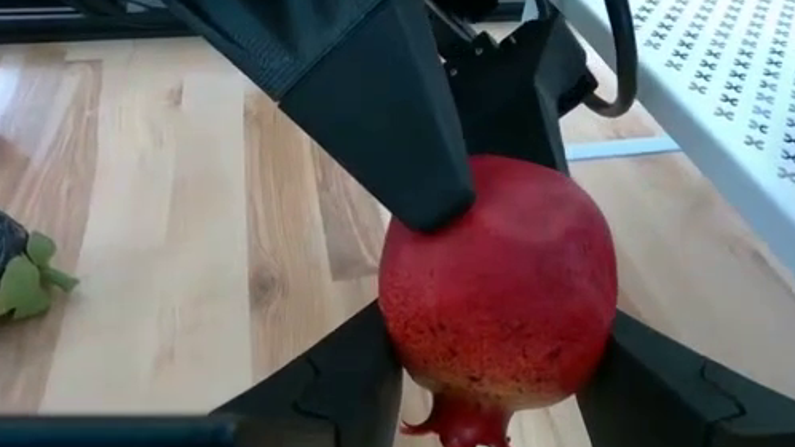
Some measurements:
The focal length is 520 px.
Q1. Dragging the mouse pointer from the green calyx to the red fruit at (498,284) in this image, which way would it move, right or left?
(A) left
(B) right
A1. B

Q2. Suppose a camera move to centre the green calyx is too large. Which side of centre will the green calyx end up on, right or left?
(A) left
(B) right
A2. B

